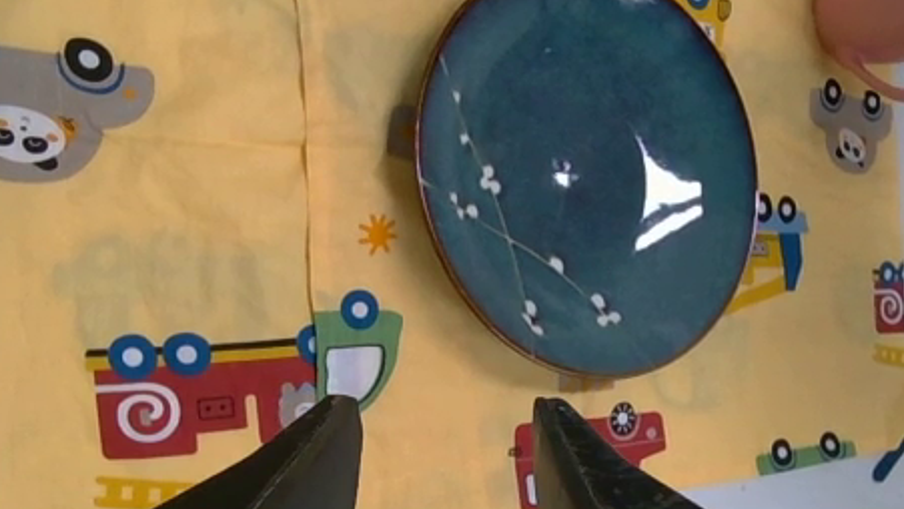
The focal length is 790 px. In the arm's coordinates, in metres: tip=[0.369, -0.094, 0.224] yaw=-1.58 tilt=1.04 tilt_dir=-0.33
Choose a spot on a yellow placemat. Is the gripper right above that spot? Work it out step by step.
Yellow placemat: at (207, 15)
Going straight down, the gripper lands at: (231, 394)
Offset right in the picture ≈ -0.014 m
Offset up in the picture ≈ 0.163 m
Picture right, in the arm's axes = (cos(yaw), sin(yaw)) = (cos(-1.58), sin(-1.58)) = (-0.009, -1.000)
Picture up, in the arm's axes = (-sin(yaw), cos(yaw)) = (1.000, -0.009)
Move = offset right × picture right + offset up × picture up = -0.014 × (-0.009, -1.000) + 0.163 × (1.000, -0.009) = (0.163, 0.013) m
Goal = tip + move = (0.369, -0.094) + (0.163, 0.013) = (0.532, -0.081) m
Length of the move = √(0.163² + 0.013²) = 0.164 m
Lined up (within 0.02 m)? 0.164 ≥ 0.02, so no
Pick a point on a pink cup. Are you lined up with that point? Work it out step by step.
Pink cup: at (900, 5)
Going straight down, the gripper lands at: (231, 394)
Offset right in the picture ≈ 0.361 m
Offset up in the picture ≈ 0.220 m
Picture right, in the arm's axes = (cos(yaw), sin(yaw)) = (cos(-1.58), sin(-1.58)) = (-0.009, -1.000)
Picture up, in the arm's axes = (-sin(yaw), cos(yaw)) = (1.000, -0.009)
Move = offset right × picture right + offset up × picture up = 0.361 × (-0.009, -1.000) + 0.220 × (1.000, -0.009) = (0.217, -0.363) m
Goal = tip + move = (0.369, -0.094) + (0.217, -0.363) = (0.586, -0.457) m
Length of the move = √(0.217² + (-0.363)²) = 0.423 m
Lined up (within 0.02 m)? 0.423 ≥ 0.02, so no
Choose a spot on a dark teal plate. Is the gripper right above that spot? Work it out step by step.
Dark teal plate: at (590, 163)
Going straight down, the gripper lands at: (231, 394)
Offset right in the picture ≈ 0.183 m
Offset up in the picture ≈ 0.121 m
Picture right, in the arm's axes = (cos(yaw), sin(yaw)) = (cos(-1.58), sin(-1.58)) = (-0.009, -1.000)
Picture up, in the arm's axes = (-sin(yaw), cos(yaw)) = (1.000, -0.009)
Move = offset right × picture right + offset up × picture up = 0.183 × (-0.009, -1.000) + 0.121 × (1.000, -0.009) = (0.119, -0.184) m
Goal = tip + move = (0.369, -0.094) + (0.119, -0.184) = (0.488, -0.278) m
Length of the move = √(0.119² + (-0.184)²) = 0.219 m
Lined up (within 0.02 m)? 0.219 ≥ 0.02, so no
